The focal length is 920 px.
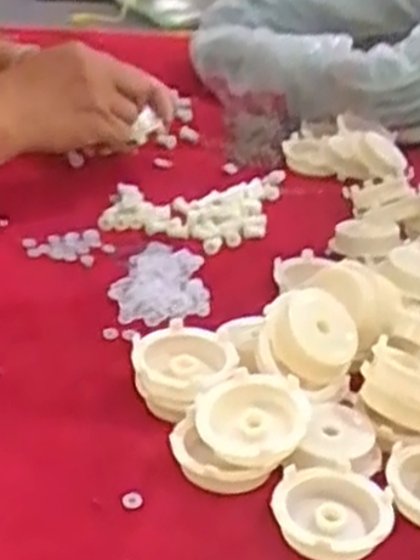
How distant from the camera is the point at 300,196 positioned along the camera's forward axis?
811mm

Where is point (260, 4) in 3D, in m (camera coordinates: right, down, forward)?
(0.058, -0.308, 1.066)

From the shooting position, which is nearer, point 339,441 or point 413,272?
point 339,441

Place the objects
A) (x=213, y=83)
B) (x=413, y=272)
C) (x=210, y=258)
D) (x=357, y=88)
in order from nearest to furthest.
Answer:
(x=413, y=272), (x=210, y=258), (x=357, y=88), (x=213, y=83)

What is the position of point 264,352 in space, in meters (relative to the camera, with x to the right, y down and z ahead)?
(0.031, 0.041, 0.520)

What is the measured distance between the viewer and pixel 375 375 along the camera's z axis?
501mm

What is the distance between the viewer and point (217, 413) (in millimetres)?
488

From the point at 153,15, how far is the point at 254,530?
3.533 ft

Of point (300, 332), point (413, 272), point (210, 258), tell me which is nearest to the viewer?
point (300, 332)

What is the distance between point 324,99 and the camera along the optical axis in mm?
925

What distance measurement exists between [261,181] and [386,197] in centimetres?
11.4

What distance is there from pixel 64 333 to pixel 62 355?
2.7 cm

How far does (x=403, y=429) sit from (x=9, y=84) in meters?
0.36

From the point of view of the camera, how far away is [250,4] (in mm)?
1078

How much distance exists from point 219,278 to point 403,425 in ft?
0.70

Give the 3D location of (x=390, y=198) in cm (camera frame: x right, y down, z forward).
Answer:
(15.0, -6.8, 76.8)

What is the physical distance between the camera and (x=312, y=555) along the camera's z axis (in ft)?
1.39

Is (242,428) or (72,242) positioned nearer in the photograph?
(242,428)

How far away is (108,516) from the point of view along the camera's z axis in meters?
0.45

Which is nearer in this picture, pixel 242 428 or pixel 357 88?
pixel 242 428

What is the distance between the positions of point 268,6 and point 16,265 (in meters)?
0.52

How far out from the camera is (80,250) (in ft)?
2.26

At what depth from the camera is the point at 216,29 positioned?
3.401ft
